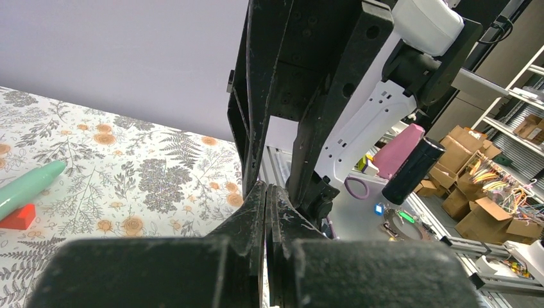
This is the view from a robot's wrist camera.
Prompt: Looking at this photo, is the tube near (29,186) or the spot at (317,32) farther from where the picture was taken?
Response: The tube near (29,186).

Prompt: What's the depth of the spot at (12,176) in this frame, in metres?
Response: 0.424 metres.

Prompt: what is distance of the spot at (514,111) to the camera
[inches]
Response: 140.9 inches.

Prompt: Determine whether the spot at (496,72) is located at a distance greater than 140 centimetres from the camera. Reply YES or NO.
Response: YES.

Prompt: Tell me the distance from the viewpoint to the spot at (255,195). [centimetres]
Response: 12.2 centimetres.

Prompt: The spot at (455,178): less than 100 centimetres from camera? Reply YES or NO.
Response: NO.

